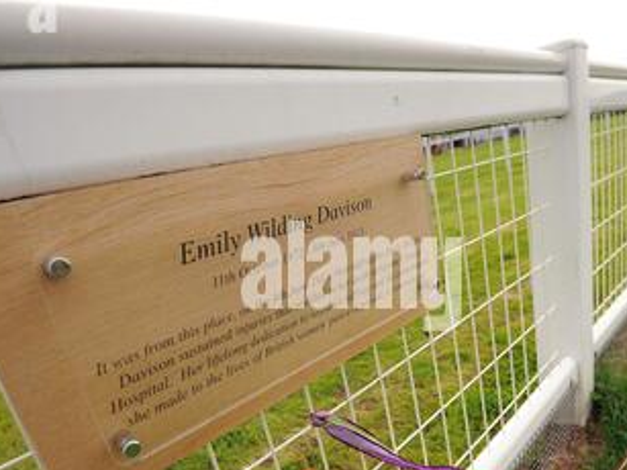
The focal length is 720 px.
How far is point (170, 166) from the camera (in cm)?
85.9
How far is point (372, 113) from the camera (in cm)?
111.5
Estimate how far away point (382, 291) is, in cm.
118.3
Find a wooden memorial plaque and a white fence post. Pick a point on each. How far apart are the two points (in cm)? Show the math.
Wooden memorial plaque: pixel (164, 301), depth: about 86.9 cm
White fence post: pixel (564, 233), depth: about 184.6 cm
Difference across the image: about 79.1 cm
Depth difference = 184.6 - 86.9 = 97.7 cm
Total distance = sqrt(difference across the image^2 + depth difference^2) = sqrt(79.1^2 + 97.7^2) = 125.7 cm
